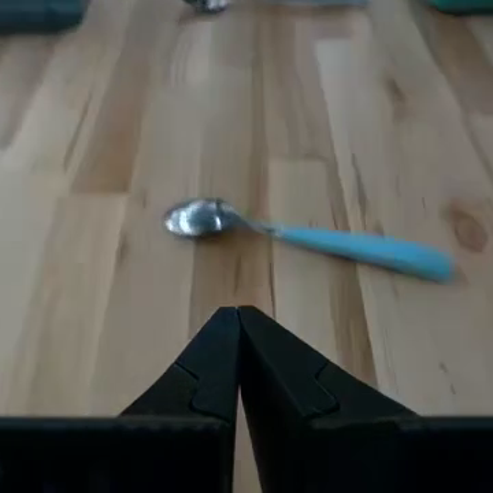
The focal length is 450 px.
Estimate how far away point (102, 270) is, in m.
0.245
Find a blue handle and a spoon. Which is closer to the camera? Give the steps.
Blue handle: at (403, 255), depth ≈ 22.8 cm
Spoon: at (199, 218), depth ≈ 25.6 cm
Compare the depths: 22.8 < 25.6
Closer: blue handle
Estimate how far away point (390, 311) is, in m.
0.220
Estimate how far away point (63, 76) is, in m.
0.359
